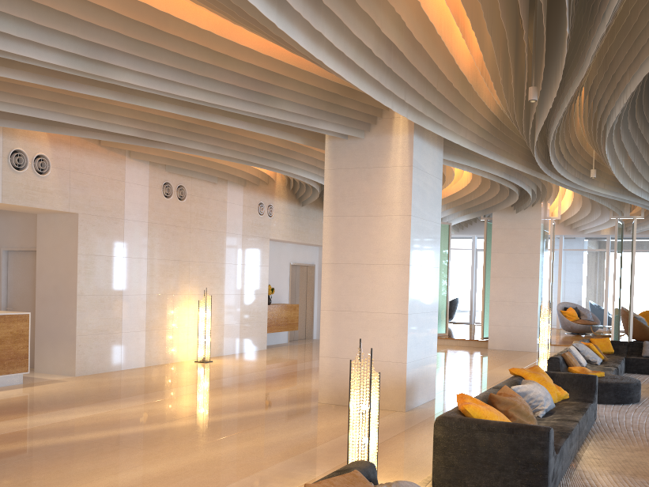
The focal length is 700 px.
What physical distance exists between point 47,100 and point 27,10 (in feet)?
9.65

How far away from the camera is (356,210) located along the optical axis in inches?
363

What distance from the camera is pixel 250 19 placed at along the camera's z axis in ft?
18.9

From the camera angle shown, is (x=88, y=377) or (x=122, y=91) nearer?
(x=122, y=91)

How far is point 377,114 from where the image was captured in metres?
9.06

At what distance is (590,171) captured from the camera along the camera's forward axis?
11.6m

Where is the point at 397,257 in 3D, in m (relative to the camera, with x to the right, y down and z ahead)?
(0.93, 0.18, 8.93)

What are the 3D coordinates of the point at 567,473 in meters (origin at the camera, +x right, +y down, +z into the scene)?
(2.12, 2.01, 5.87)

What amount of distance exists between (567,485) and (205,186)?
10398 mm

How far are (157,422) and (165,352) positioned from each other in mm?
5514

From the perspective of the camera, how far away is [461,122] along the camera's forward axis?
8.92 m

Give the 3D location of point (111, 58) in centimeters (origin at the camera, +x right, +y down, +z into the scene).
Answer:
(-196, -169, 675)

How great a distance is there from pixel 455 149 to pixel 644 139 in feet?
10.3

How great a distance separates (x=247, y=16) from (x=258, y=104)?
2397 millimetres

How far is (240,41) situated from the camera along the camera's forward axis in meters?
7.07

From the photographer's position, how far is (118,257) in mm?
12199

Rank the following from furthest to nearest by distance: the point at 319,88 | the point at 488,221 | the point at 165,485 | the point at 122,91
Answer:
1. the point at 488,221
2. the point at 319,88
3. the point at 122,91
4. the point at 165,485

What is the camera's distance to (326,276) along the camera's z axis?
9.36 metres

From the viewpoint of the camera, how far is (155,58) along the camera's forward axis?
6895 mm

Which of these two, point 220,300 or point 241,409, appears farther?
point 220,300

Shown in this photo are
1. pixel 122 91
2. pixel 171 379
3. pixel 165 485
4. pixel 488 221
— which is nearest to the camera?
pixel 165 485

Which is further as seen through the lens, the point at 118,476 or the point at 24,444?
the point at 24,444

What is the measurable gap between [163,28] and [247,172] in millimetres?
8735
